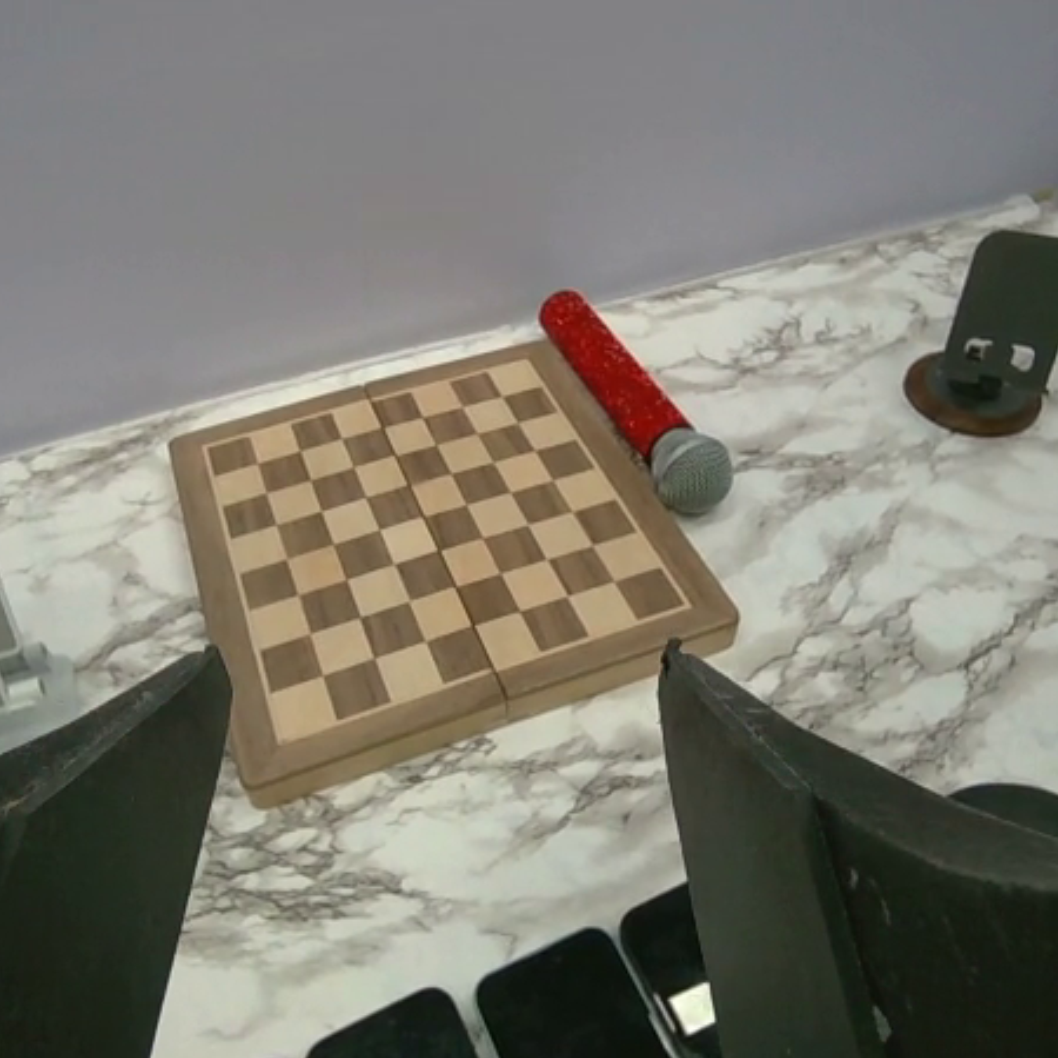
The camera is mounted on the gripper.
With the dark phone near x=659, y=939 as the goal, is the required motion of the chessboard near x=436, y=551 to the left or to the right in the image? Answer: Right.
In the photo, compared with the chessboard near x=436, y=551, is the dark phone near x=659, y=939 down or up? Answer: Down.
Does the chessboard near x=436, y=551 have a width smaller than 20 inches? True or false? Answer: True.
